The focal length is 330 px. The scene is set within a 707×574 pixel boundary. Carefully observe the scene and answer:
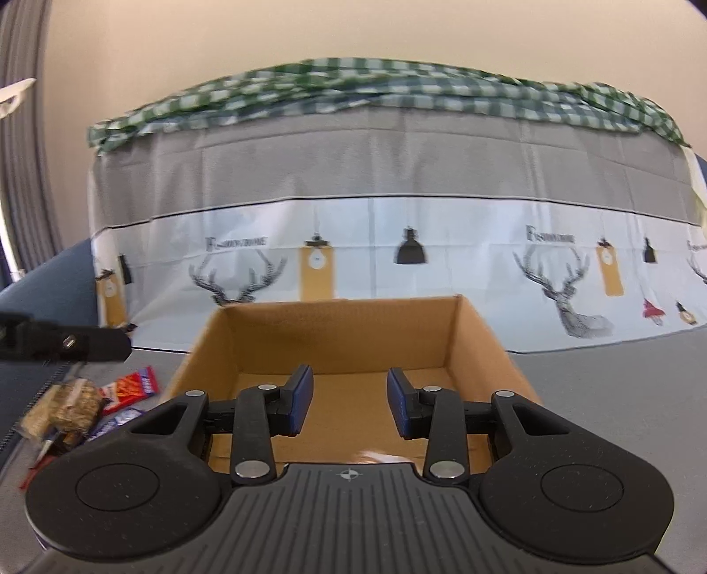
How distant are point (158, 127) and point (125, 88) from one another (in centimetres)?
34.0

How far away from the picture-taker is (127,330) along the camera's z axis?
53.9 cm

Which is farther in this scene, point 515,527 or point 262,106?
point 262,106

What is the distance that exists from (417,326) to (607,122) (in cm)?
71.4

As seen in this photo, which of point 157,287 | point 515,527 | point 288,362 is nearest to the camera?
point 515,527

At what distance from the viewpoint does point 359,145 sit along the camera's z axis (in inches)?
21.63

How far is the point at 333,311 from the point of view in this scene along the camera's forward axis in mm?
359

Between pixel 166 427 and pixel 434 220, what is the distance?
562 millimetres

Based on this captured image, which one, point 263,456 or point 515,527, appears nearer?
point 515,527

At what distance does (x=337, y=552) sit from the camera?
0.036 meters

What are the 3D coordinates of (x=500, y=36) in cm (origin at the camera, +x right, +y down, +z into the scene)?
(37.6, -65.7, 57.2)

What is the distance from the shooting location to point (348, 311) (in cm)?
36.0

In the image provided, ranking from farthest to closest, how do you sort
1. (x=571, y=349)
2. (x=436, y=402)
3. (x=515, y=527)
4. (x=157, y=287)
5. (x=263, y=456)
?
(x=157, y=287), (x=571, y=349), (x=436, y=402), (x=263, y=456), (x=515, y=527)

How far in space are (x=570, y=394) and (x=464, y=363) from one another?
176 mm

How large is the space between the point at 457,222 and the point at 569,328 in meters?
0.285

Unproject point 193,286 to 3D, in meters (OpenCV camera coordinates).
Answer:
(-0.295, -0.019, 0.568)

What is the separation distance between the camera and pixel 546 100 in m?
0.530

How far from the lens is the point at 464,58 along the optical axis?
608 mm

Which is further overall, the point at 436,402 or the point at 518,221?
the point at 518,221

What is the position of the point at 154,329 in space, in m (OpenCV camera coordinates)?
(-0.367, 0.061, 0.535)

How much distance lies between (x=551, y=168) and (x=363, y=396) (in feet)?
1.906

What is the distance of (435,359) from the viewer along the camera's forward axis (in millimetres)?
398

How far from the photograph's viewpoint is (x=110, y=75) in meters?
0.568
